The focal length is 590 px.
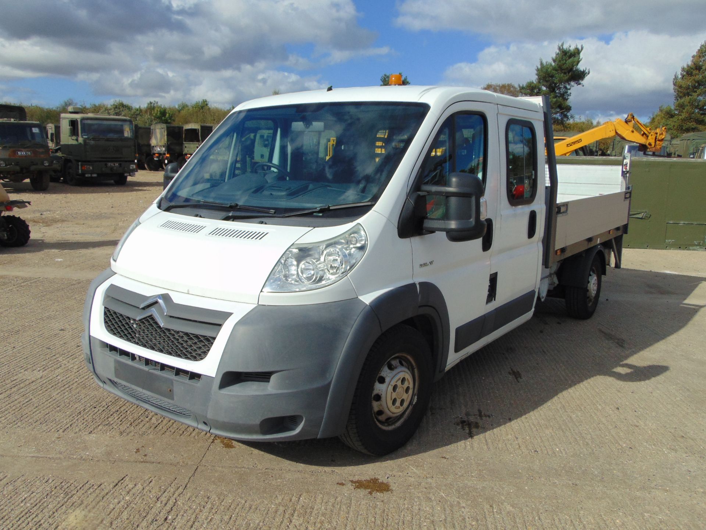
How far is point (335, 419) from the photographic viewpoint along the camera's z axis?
2930 millimetres

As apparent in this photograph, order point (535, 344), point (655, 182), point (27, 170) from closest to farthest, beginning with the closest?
point (535, 344) < point (655, 182) < point (27, 170)

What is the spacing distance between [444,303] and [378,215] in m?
0.81

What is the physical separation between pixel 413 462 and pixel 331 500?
23.8 inches

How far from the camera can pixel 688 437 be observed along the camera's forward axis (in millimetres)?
3861

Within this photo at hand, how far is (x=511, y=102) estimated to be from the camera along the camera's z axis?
4383 mm

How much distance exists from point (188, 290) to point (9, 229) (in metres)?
8.28

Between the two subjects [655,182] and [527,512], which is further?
[655,182]

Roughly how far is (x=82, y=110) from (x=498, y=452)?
2601cm

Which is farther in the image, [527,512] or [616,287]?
[616,287]

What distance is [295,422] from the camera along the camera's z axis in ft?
9.62

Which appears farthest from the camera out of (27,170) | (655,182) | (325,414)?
(27,170)

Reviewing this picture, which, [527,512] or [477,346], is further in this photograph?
[477,346]

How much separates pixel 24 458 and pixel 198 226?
5.40 feet

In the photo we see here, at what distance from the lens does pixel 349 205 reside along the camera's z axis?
124 inches

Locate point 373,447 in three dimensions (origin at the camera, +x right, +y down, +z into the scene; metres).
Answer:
(0.11, 1.01, 3.25)

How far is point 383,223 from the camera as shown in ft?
10.1

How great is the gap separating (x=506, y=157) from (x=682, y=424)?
2202 mm

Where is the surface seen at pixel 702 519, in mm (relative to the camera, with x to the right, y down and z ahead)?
(1760, 1282, 2963)

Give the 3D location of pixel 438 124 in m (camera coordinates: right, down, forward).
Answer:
(0.50, -0.82, 3.46)

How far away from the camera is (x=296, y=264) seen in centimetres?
290

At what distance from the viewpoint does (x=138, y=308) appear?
309 cm

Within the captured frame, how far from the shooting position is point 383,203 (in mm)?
3111
